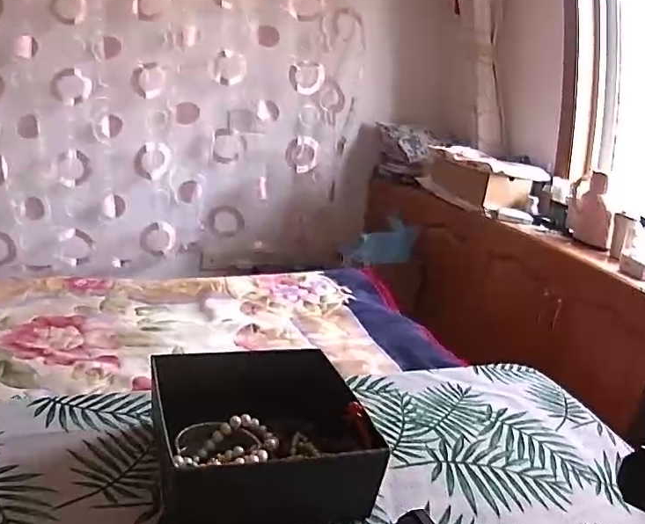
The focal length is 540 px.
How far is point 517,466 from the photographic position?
39.4 centimetres

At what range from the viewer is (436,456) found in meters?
0.392

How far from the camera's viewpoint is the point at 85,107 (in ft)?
6.115

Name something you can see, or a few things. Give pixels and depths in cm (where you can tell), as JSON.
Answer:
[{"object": "open black box", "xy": [267, 473], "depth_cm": 27.1}, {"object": "pearl string", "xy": [228, 442]}, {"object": "floral quilt", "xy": [87, 332], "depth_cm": 113.3}, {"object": "wooden counter", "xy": [615, 297], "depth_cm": 133.9}]

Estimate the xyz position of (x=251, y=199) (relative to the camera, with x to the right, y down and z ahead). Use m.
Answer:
(-0.287, -0.262, 2.236)

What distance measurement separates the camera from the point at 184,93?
6.604 ft

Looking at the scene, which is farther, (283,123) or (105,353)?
(283,123)

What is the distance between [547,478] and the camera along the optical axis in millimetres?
383

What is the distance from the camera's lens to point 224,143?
2.136 metres

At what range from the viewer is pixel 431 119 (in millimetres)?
2504

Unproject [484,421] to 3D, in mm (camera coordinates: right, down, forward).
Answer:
(149, 132, 452)

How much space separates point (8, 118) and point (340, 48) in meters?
1.365

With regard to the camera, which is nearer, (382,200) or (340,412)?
(340,412)

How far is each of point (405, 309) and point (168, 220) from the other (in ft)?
3.287

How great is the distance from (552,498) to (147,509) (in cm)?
29.6

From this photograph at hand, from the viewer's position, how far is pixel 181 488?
255 mm

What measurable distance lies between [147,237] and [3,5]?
1.114 meters
